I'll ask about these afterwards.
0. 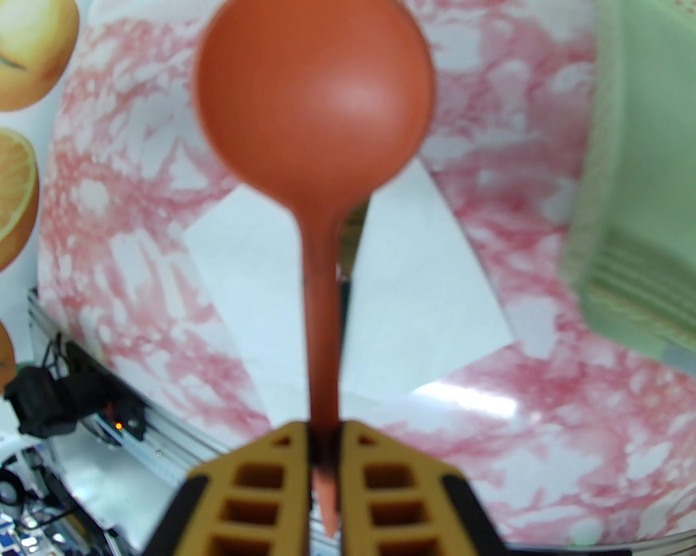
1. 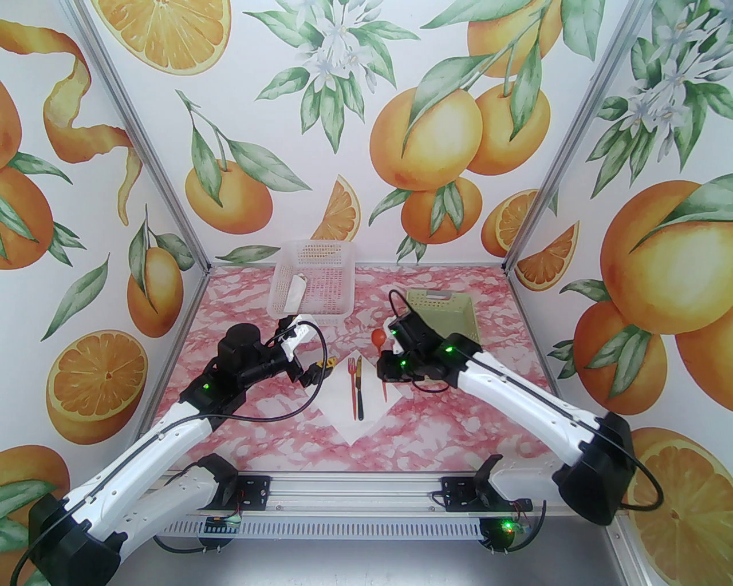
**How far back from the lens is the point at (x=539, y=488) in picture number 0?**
20.1 cm

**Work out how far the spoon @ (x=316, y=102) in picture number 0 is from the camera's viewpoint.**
5.5 cm

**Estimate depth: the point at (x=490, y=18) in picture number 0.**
19.3 cm

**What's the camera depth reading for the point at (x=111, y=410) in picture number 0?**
39.2 cm

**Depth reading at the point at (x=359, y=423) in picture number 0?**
8.5 cm

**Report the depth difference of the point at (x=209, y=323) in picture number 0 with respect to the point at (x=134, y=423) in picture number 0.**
-6.3 cm

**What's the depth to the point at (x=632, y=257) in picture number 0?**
16.9 cm

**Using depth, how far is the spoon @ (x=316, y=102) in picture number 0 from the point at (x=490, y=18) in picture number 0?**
23.6 cm

